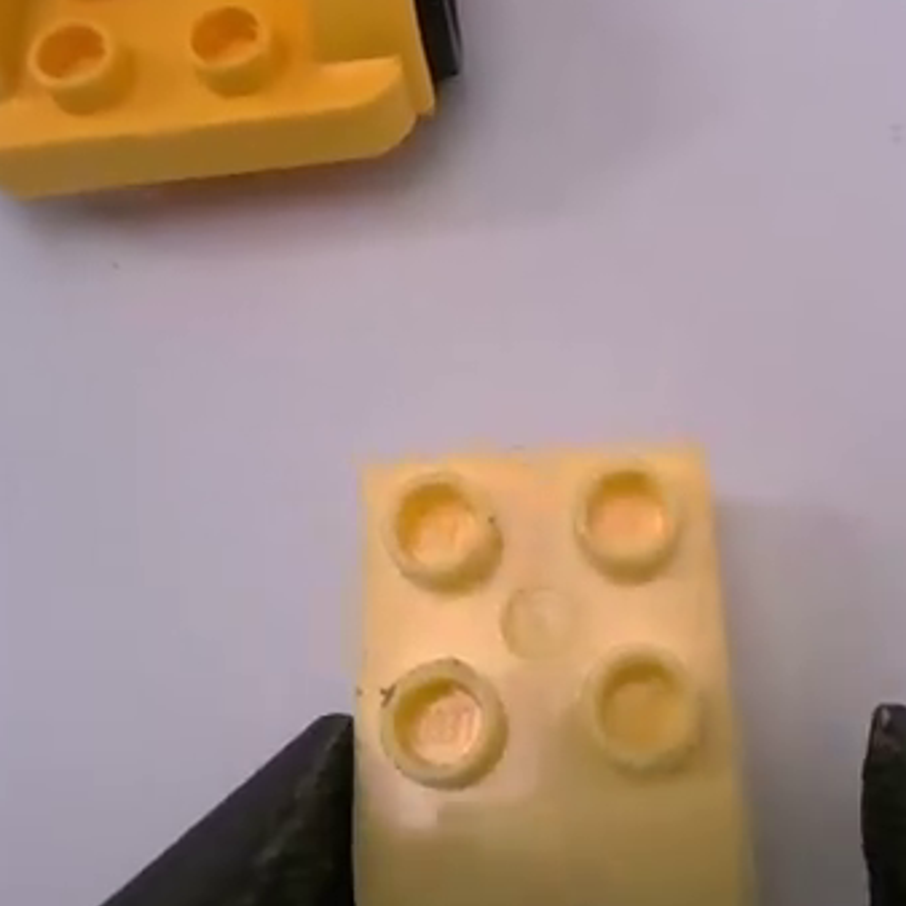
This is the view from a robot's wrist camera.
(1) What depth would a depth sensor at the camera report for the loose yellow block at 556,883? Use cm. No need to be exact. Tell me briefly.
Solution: It's about 8 centimetres away.
